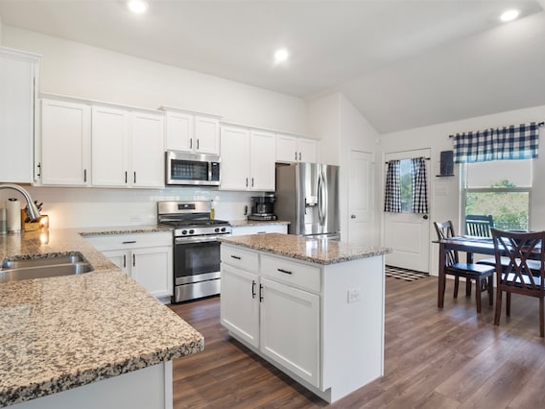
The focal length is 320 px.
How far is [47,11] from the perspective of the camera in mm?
2933

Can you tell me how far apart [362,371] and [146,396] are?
5.77ft

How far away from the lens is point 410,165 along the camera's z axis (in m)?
5.53

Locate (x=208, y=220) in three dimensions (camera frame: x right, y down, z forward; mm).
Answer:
(-851, 210, 4229)

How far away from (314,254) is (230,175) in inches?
105

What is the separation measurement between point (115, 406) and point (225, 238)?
2.04 meters

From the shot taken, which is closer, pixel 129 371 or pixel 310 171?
pixel 129 371

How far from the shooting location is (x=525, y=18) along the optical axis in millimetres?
3340

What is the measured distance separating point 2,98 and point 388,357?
3549 mm

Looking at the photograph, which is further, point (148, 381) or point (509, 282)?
point (509, 282)

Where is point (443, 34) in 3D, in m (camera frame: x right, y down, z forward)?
(1.85, -1.85, 3.57)

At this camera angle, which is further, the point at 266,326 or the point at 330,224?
the point at 330,224

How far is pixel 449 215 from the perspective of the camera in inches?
198

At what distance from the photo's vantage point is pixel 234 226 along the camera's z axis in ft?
13.4

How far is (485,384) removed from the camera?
2203 mm

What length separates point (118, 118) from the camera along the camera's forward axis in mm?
3490

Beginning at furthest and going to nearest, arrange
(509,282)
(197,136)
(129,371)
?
(197,136) → (509,282) → (129,371)

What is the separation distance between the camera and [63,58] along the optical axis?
3480mm

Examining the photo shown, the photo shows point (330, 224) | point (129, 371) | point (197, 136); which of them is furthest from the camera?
point (330, 224)

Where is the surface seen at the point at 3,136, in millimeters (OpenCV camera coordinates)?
(-2040, -513, 2348)

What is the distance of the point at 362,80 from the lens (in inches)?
191

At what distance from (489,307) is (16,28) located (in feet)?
19.3

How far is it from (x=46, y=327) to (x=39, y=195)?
318 cm
